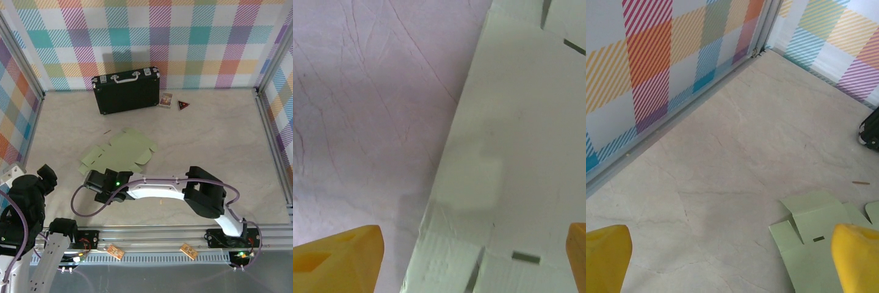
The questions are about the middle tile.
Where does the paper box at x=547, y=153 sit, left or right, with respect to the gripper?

Right.

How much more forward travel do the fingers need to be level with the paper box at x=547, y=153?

That'd be 0.081 m.

